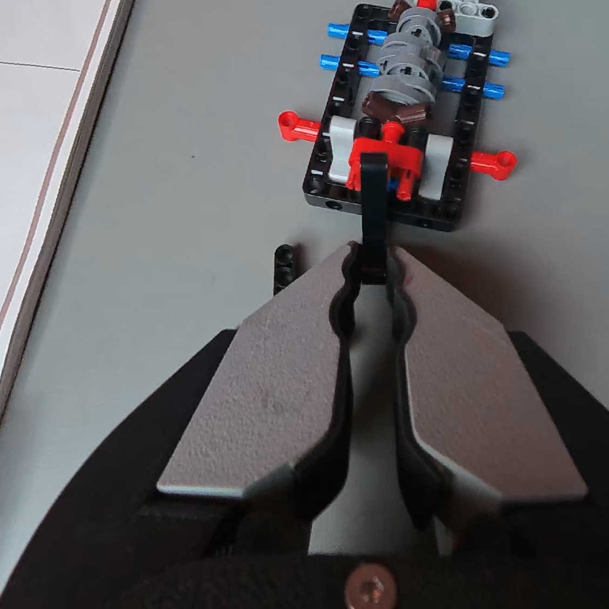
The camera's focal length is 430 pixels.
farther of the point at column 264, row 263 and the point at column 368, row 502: the point at column 264, row 263
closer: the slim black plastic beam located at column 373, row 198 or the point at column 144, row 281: the slim black plastic beam located at column 373, row 198
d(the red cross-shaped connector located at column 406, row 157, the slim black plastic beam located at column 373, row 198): 2.0 centimeters
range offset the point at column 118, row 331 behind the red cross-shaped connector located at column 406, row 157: 3.3 centimeters
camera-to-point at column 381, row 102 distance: 13.5 centimeters
